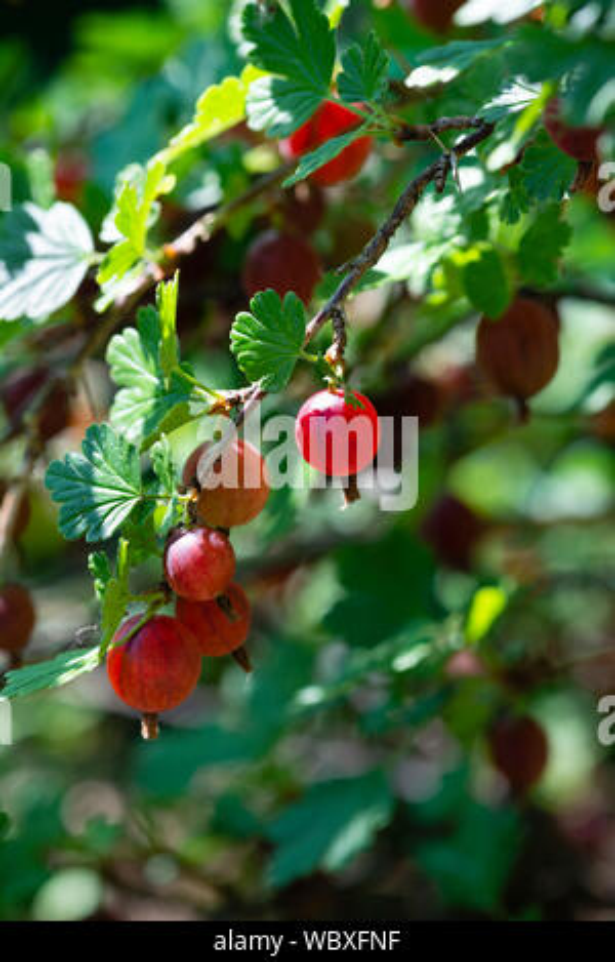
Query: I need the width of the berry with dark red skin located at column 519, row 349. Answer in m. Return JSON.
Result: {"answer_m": 0.02}
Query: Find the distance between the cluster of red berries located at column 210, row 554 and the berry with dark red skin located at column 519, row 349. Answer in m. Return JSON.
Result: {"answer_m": 0.11}
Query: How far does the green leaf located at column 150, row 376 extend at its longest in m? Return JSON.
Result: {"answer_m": 0.03}
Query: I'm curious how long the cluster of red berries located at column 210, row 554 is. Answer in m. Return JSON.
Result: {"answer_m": 0.06}
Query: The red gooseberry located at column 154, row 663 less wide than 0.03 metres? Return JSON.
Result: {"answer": true}
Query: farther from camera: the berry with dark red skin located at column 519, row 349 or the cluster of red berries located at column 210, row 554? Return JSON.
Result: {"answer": "berry with dark red skin"}
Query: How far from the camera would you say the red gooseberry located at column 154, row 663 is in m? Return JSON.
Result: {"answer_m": 0.26}
